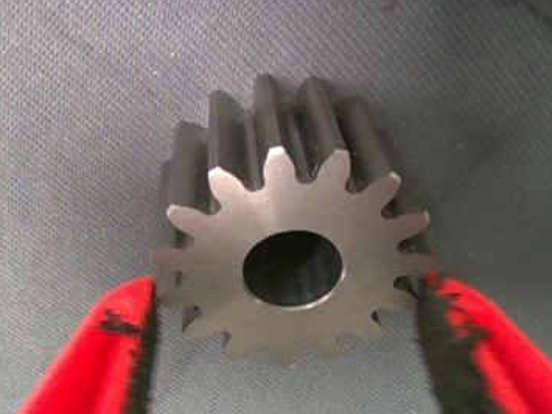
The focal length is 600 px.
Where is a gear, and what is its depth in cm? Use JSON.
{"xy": [279, 256], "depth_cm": 9.6}
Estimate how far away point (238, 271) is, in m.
0.085
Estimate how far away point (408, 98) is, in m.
0.103
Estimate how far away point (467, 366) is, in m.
0.076
